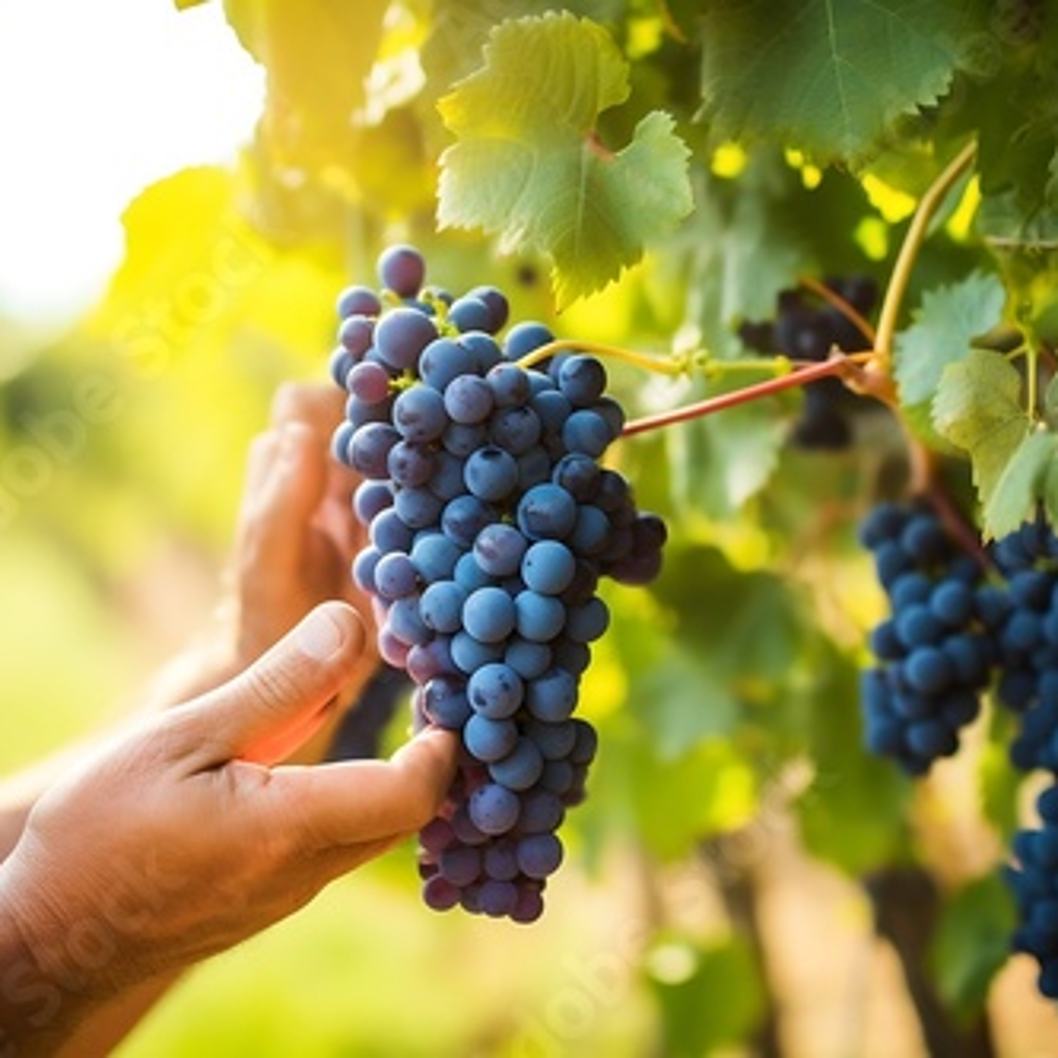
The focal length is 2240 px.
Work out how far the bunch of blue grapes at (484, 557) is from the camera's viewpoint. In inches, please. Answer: Around 25.3 in
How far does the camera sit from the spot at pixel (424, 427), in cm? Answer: Around 64.1 cm
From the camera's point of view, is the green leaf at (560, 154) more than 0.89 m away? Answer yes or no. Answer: No
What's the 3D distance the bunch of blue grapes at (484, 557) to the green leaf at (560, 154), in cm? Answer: Around 12.5 cm
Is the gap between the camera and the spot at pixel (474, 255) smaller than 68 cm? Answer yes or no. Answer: No
